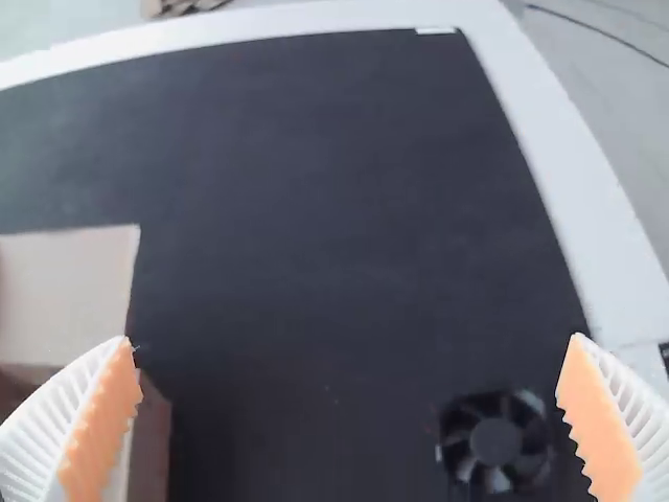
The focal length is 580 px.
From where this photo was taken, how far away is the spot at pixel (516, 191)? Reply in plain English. From the lens, the spot at pixel (516, 191) is about 61.8 cm away.
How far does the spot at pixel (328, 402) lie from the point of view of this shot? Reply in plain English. The camera is separated from the spot at pixel (328, 402) by 47.8 cm.
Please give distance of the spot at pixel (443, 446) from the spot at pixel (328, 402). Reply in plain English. The spot at pixel (443, 446) and the spot at pixel (328, 402) are 10.9 cm apart.
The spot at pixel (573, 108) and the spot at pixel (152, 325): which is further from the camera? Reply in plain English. When the spot at pixel (573, 108) and the spot at pixel (152, 325) are compared by camera distance, the farther is the spot at pixel (573, 108).
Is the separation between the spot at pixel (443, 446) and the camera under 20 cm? No
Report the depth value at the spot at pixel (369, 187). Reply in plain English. The range from the camera to the spot at pixel (369, 187) is 62.7 cm.
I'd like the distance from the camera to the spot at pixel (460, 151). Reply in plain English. In this image, the depth of the spot at pixel (460, 151) is roughly 66.1 cm.
